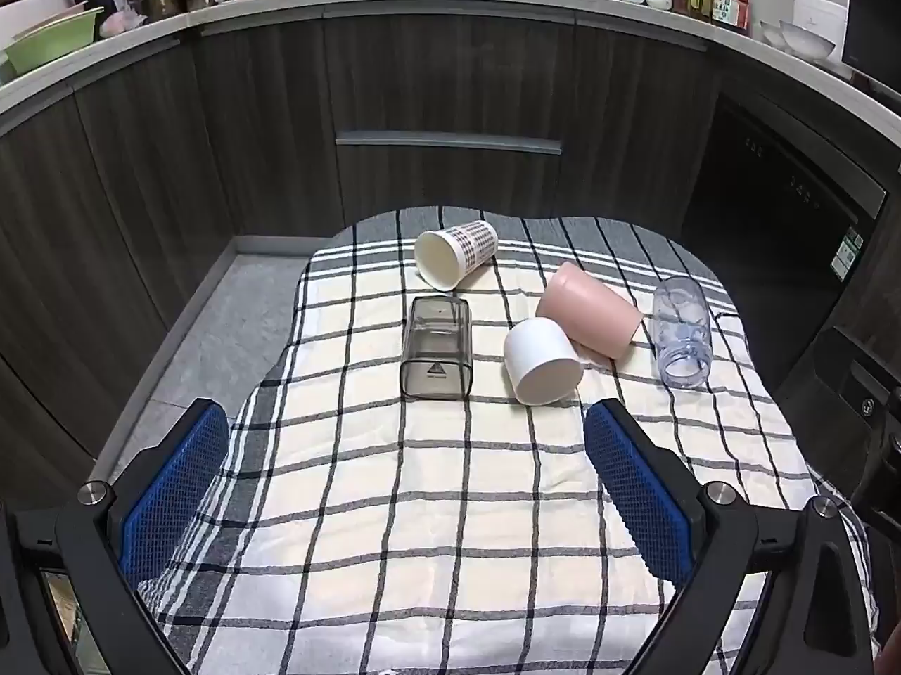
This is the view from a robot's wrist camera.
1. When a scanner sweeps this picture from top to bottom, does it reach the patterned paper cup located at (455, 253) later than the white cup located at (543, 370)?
no
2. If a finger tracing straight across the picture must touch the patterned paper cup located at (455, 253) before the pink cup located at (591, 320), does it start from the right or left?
left
